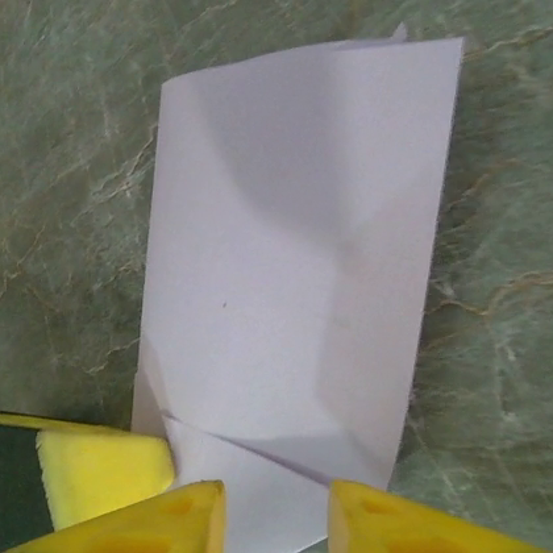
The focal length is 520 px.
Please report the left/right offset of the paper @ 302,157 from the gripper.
0.6 centimetres right
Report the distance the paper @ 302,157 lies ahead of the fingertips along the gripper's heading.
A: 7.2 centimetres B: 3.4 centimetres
A
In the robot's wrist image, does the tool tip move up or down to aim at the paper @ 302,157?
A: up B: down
A
